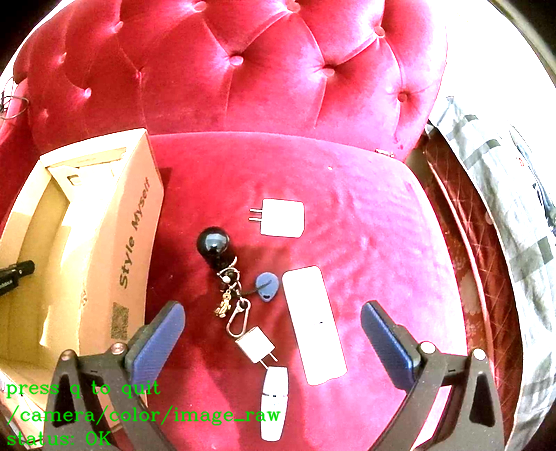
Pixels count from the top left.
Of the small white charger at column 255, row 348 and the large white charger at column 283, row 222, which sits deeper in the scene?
large white charger
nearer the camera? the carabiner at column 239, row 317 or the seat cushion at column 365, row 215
carabiner
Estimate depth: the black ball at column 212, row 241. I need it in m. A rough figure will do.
0.21
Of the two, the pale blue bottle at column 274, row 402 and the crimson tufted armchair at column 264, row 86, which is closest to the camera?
pale blue bottle
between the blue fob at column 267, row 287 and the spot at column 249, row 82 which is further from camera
spot at column 249, row 82
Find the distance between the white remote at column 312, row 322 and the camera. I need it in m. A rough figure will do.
0.22
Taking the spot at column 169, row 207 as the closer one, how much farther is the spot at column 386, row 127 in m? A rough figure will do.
0.11
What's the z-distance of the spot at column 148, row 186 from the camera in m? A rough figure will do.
0.22
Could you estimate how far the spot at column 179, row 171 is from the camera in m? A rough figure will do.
0.30
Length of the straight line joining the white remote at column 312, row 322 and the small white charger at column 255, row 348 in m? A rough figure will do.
0.07
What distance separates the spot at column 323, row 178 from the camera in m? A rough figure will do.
0.33
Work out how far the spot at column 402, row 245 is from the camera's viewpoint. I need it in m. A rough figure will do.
0.29
